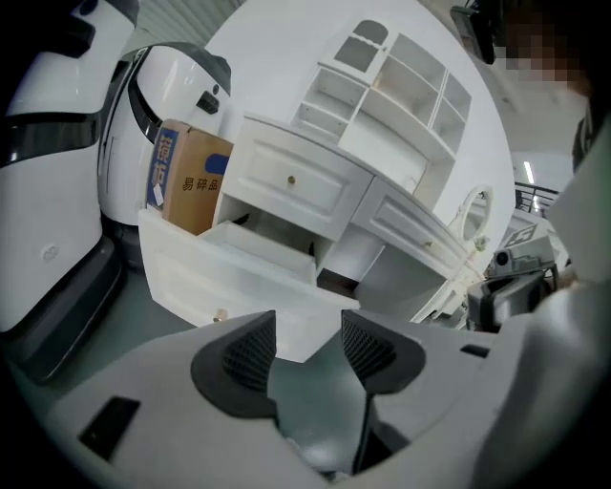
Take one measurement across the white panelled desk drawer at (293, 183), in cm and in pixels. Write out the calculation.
True size ≈ 21.8 cm
Edge pixels: (279, 216), (312, 140)
Apparent size = √((312 − 279)² + (216 − 140)²) = 83 px
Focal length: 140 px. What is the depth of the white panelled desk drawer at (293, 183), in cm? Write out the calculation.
Distance from the camera = focal length × true size ÷ apparent size = 140 × 21.8 ÷ 83 = 36.8 cm
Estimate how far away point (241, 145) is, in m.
0.322
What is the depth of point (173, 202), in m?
0.328
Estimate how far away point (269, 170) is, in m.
0.350
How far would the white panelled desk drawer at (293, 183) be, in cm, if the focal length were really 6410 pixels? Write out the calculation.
Distance from the camera = focal length × true size ÷ apparent size = 6410 × 21.8 ÷ 83 = 1683.6 cm
